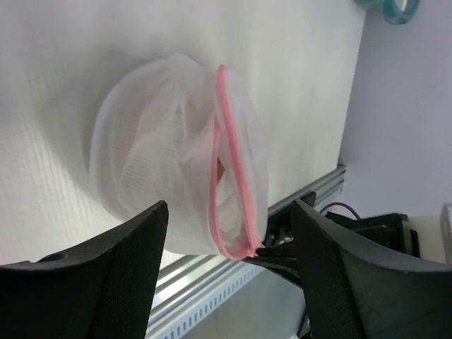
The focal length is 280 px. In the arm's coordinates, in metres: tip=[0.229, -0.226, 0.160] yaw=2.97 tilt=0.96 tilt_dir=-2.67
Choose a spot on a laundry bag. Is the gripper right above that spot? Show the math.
Laundry bag: at (205, 144)
Going straight down, the gripper lands at: (129, 165)
Gap right in the image ≈ 0.020 m
Gap up in the image ≈ 0.023 m
Image right, in the arm's axes = (cos(yaw), sin(yaw)) = (cos(2.97), sin(2.97)) = (-0.985, 0.171)
Image up, in the arm's axes = (-sin(yaw), cos(yaw)) = (-0.171, -0.985)
Move = gap right * image right + gap up * image up = 0.020 * (-0.985, 0.171) + 0.023 * (-0.171, -0.985) = (-0.024, -0.019) m
Goal = tip + move = (0.229, -0.226) + (-0.024, -0.019) = (0.205, -0.245) m
Distance to move = sqrt((-0.024)^2 + (-0.019)^2) = 0.031 m
Lined up (within 0.02 m)? 0.031 >= 0.02, so no
